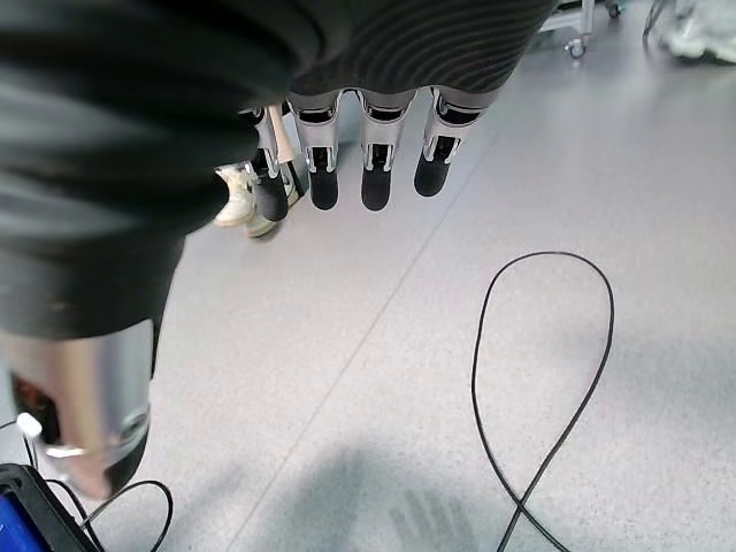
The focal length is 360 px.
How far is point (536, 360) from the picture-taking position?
580 mm

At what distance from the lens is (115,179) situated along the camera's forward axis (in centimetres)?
4.5

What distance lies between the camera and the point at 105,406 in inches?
2.52

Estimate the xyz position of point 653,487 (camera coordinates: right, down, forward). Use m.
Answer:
(0.365, 0.234, 0.428)

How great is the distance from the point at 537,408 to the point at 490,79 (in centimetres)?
55.3

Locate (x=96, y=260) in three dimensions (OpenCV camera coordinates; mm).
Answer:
(-34, -4, 49)

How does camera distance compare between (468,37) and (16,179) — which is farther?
(468,37)

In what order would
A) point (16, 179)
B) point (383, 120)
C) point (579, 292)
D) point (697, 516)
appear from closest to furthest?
point (16, 179), point (383, 120), point (697, 516), point (579, 292)

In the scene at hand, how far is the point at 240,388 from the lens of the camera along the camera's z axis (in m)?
0.721

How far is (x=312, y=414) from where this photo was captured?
2.068 ft

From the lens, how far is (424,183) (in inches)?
7.03

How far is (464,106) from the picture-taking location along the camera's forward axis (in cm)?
10.5

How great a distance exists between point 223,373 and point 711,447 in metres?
0.781

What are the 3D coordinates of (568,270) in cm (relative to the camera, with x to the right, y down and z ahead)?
(40.7, -3.9, 67.3)

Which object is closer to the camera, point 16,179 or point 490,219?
point 16,179

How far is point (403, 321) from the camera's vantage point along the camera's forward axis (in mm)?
710

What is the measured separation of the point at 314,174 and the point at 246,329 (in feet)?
2.322

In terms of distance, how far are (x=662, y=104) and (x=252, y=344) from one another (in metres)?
1.196

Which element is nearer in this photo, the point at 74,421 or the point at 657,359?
the point at 74,421

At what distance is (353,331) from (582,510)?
443 millimetres

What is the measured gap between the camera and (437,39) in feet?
0.232

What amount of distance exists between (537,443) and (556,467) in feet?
0.115

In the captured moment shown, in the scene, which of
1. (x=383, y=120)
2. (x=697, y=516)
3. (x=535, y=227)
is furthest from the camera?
(x=535, y=227)
